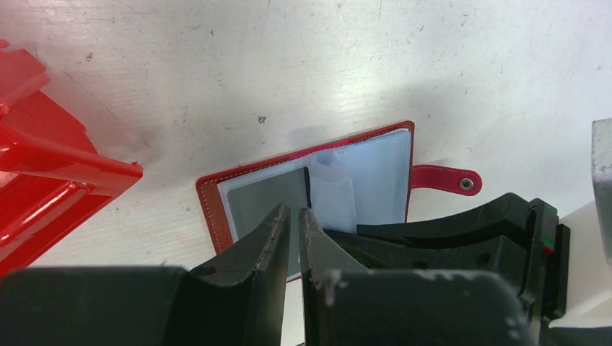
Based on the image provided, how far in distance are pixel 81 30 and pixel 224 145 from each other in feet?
0.266

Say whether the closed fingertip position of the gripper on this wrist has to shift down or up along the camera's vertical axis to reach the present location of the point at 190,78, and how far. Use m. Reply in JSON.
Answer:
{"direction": "up", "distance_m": 0.066}

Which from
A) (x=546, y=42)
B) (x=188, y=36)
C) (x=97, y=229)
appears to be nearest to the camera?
(x=188, y=36)

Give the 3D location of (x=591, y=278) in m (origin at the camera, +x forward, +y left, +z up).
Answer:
(0.120, -0.112, -0.040)

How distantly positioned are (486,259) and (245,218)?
13.6 centimetres

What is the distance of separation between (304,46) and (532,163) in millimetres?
299

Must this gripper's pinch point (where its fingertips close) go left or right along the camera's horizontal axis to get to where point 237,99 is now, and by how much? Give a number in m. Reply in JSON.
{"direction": "left", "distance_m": 0.032}

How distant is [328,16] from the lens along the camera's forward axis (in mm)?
172

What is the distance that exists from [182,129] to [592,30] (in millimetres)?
356

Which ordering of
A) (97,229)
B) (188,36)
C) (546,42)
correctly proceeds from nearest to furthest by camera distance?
1. (188,36)
2. (97,229)
3. (546,42)

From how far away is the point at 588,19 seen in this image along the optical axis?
26.7 cm

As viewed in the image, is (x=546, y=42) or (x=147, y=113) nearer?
(x=147, y=113)

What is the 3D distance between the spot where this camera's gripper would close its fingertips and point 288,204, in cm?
6.3

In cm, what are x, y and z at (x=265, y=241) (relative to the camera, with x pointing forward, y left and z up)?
(9.8, 1.2, -2.0)

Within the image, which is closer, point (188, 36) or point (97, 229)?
point (188, 36)

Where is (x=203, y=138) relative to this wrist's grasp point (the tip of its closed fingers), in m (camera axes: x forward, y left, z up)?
(0.023, 0.050, 0.038)

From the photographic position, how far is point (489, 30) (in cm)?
22.6

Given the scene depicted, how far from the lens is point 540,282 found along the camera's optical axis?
12.8 cm

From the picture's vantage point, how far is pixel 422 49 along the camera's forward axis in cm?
20.8

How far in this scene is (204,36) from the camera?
0.151 metres

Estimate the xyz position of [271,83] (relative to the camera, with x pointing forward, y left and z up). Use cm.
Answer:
(17.5, 1.8, 5.3)

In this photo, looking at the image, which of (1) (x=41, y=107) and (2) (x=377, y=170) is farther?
(2) (x=377, y=170)

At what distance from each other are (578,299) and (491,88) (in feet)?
0.607

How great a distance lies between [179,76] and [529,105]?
29.9cm

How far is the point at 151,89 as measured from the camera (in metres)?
0.151

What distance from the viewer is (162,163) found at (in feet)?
0.554

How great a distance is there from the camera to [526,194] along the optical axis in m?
0.355
